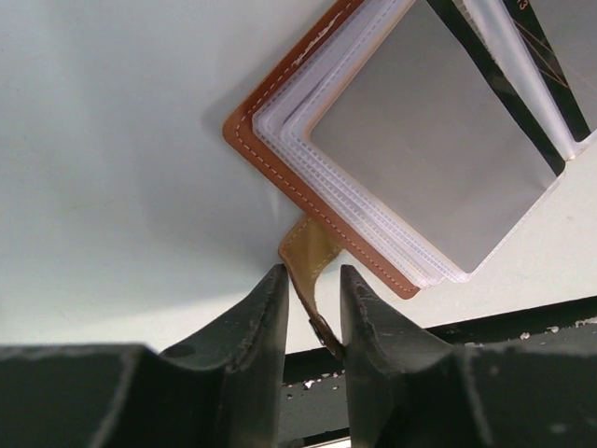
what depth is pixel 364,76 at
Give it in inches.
Close to 4.5 inches.
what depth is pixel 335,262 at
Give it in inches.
Close to 6.0 inches.
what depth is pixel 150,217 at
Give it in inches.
Close to 5.2 inches.
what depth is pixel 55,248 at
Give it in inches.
Close to 5.1 inches.
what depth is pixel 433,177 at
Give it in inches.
Close to 5.1 inches.
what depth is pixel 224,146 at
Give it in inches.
Close to 5.0 inches.
